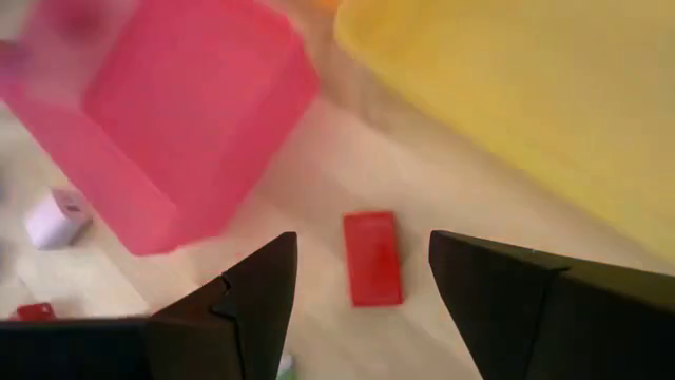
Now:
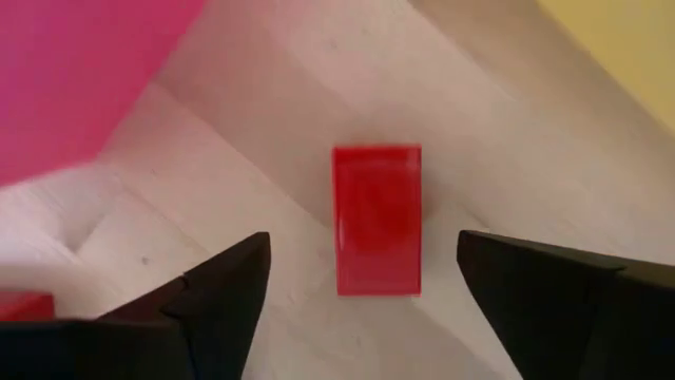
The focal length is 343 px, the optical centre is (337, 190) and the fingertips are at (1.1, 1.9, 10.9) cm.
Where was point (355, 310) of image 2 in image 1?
[363, 319]
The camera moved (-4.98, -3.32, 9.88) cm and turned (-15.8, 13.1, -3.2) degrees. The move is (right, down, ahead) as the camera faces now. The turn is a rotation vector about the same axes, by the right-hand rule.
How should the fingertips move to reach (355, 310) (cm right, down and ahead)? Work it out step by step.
Match in image 1: (363, 319)
Lens distortion: small
Corrected for the turn = (363, 319) rotated by (15.8, -13.1, 3.2) degrees = (280, 218)
Disparity in y = 218 − 310 = -92 px
Pixels from centre = 218 − 190 = 28 px
Depth = (focal length × move down − pixels from centre × move ahead) ÷ disparity = (343 × (-3.32) − 28 × 9.88) ÷ (-92) = (-1138.76 − 276.64) ÷ (-92) = -1415.4 ÷ (-92) = 15.4 cm
Right of the camera = (x − centre x) × depth ÷ focal length = (355 − 337) × 15.4 ÷ 343 = 0.8 cm
Down from the camera = (y − centre y) × depth ÷ focal length = (310 − 190) × 15.4 ÷ 343 = 5.4 cm
Offset = (right, down, depth) − fingertips = (0.8, 5.4, 15.4) − (1.1, 1.9, 10.9) = (-0.3, 3.5, 4.5) cm
Between the fingers? no
